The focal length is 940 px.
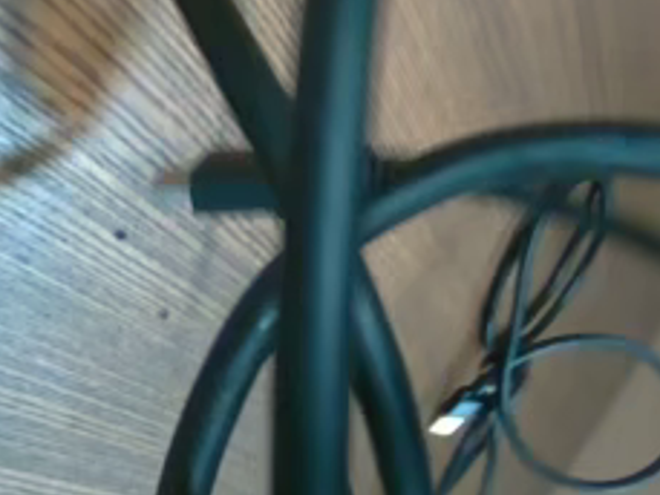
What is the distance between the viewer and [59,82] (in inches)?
7.14

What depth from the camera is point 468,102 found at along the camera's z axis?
1.124ft

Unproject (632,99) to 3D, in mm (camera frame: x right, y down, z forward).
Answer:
(146, -72, 496)

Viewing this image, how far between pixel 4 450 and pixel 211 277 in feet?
0.245

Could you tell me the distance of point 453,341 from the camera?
456 mm

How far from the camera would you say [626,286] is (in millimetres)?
692

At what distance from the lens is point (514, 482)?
72.8 centimetres

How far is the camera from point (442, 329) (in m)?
0.433

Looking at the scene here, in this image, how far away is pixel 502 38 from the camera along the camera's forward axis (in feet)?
1.122

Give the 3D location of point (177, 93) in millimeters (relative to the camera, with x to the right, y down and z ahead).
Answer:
(-35, -35, 213)

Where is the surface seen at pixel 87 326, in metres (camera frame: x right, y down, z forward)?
(-0.060, 0.019, 0.224)

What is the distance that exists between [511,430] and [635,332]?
1.026 feet

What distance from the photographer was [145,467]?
277 millimetres

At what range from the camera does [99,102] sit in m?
0.193

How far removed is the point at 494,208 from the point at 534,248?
68mm

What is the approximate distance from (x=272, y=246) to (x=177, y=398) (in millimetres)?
54
